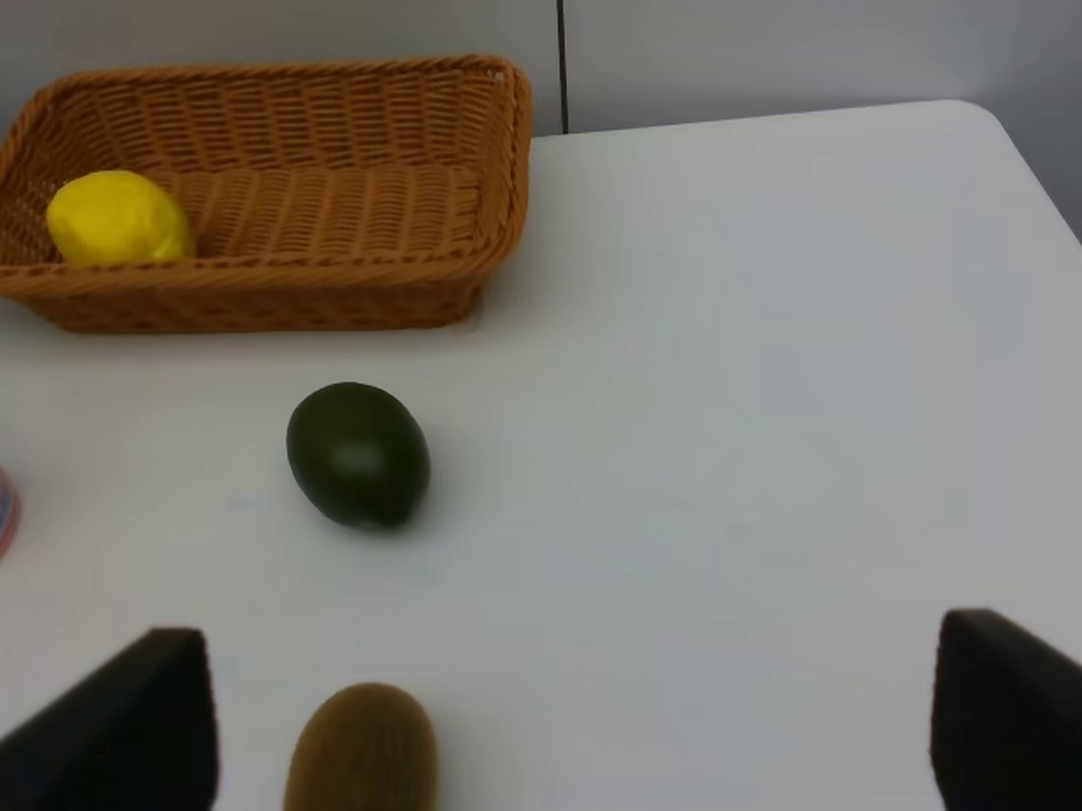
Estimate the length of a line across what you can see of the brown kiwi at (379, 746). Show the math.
Real size ≈ 4.9 cm
Edge pixels: (296, 746), (437, 746)
Apparent size = 437 − 296 = 141 px
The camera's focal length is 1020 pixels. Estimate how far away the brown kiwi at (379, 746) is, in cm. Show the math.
Depth = focal length × real size ÷ apparent size = 1020 × 4.9 ÷ 141 = 35.4 cm
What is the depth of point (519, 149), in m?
0.56
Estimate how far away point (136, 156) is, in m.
0.68
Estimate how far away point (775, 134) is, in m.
0.68
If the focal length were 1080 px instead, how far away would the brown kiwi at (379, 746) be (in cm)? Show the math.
Depth = focal length × real size ÷ apparent size = 1080 × 4.9 ÷ 141 = 37.5 cm
